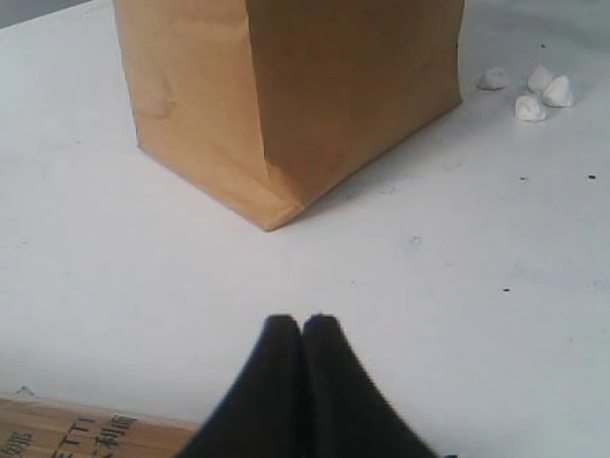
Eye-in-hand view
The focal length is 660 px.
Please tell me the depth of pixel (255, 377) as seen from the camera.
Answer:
about 9.4 cm
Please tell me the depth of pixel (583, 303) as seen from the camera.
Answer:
about 34.7 cm
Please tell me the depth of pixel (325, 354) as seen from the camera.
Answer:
about 10.0 cm
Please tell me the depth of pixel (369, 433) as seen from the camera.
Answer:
about 8.1 cm
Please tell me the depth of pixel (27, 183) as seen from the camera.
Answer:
about 46.0 cm
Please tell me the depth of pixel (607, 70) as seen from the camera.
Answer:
about 54.6 cm
